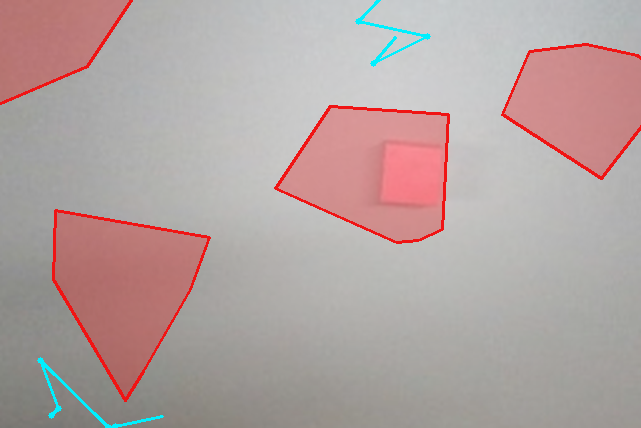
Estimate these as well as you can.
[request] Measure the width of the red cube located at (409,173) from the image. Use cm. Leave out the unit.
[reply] 3.9
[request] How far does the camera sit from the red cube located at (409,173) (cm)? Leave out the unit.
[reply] 57.6
